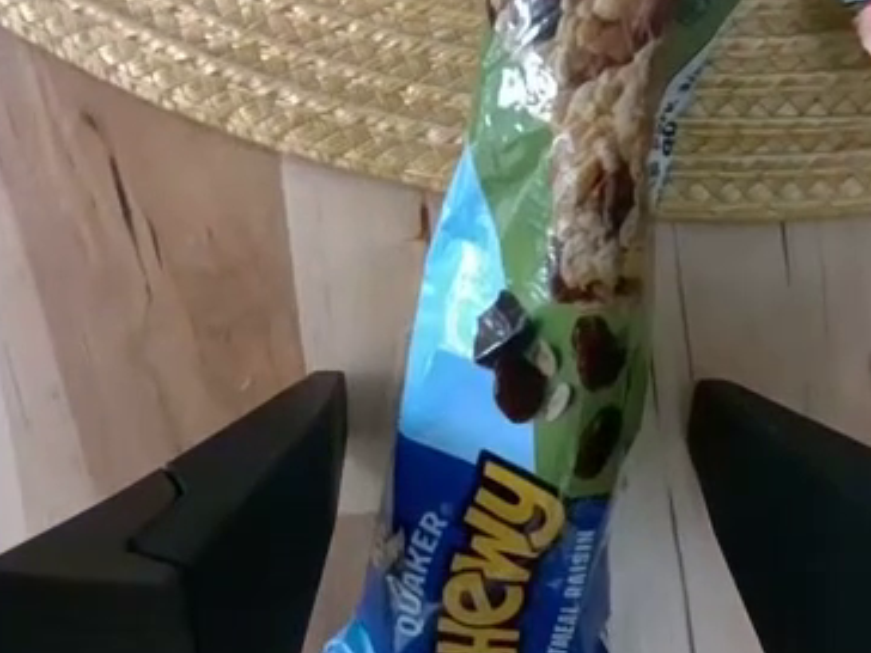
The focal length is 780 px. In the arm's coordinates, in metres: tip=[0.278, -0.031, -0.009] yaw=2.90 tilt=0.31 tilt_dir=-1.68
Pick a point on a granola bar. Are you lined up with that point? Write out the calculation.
Granola bar: at (534, 326)
Going straight down, the gripper lands at: (539, 416)
Error right in the image ~ -0.002 m
Error up in the image ~ 0.015 m
Image right, in the arm's axes = (cos(yaw), sin(yaw)) = (cos(2.90), sin(2.90)) = (-0.971, 0.239)
Image up, in the arm's axes = (-sin(yaw), cos(yaw)) = (-0.239, -0.971)
Move = error right * image right + error up * image up = -0.002 * (-0.971, 0.239) + 0.015 * (-0.239, -0.971) = (-0.002, -0.015) m
Goal = tip + move = (0.278, -0.031) + (-0.002, -0.015) = (0.276, -0.046) m
Distance to move = sqrt((-0.002)**2 + (-0.015)**2) = 0.015 m
Lined up (within 0.02 m)? 0.015 < 0.02, so yes
